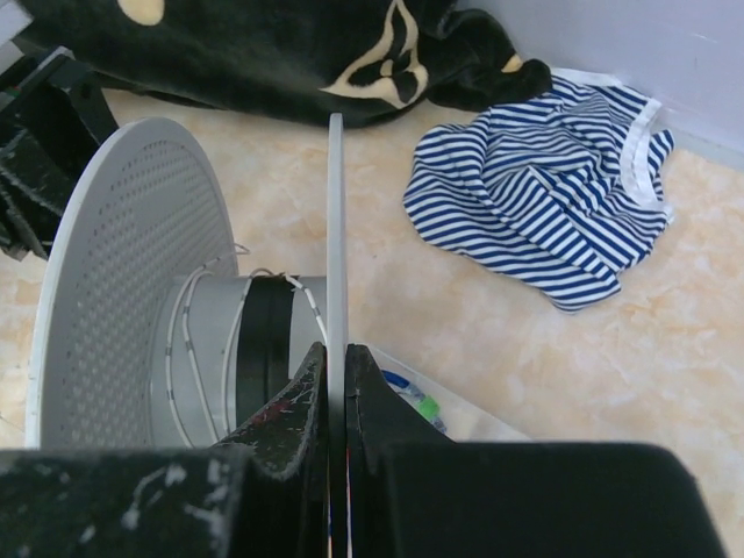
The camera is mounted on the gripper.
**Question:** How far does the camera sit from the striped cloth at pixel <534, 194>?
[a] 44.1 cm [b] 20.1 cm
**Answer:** a

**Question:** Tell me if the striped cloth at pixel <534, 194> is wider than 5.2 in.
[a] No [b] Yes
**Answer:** b

